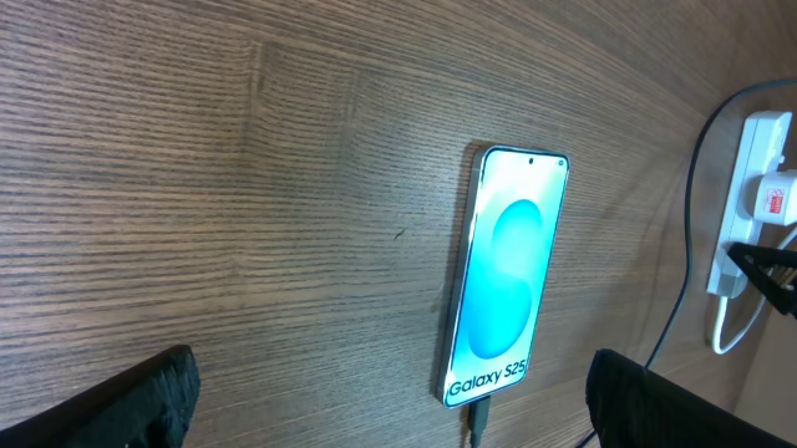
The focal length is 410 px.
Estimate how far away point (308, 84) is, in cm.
14.2
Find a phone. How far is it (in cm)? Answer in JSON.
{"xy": [518, 176], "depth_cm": 20.7}
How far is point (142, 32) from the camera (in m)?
0.112
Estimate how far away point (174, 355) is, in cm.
8.6
